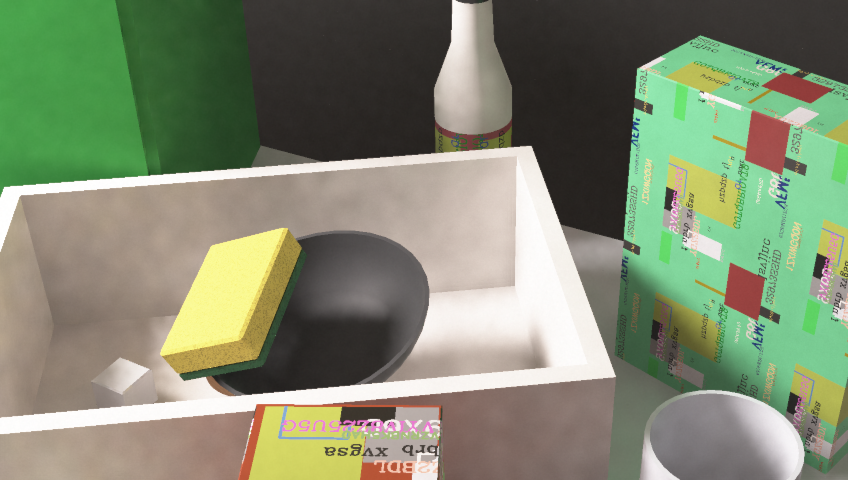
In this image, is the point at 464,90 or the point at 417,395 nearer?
the point at 417,395

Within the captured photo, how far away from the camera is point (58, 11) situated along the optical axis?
77.6cm

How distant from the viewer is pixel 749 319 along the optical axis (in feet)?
2.406

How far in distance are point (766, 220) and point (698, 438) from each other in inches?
5.40

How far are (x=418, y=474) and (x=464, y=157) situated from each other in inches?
13.94

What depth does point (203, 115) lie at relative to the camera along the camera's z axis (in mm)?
935

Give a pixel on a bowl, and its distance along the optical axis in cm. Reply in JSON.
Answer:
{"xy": [343, 317], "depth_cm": 80.5}

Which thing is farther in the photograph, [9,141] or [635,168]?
[9,141]

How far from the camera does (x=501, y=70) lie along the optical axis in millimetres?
879

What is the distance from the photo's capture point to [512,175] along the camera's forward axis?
856 millimetres

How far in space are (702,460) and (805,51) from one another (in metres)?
0.504

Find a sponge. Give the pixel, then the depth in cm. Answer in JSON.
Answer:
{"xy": [235, 305], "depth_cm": 71.7}

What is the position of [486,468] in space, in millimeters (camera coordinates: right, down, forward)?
(36, 132, 673)

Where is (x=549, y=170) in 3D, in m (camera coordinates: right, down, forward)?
(0.138, -0.076, 1.283)

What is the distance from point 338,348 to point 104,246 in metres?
0.201

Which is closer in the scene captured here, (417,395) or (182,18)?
(417,395)

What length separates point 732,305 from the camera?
2.425 feet

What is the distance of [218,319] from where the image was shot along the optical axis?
715 millimetres

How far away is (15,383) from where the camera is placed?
77.4 centimetres
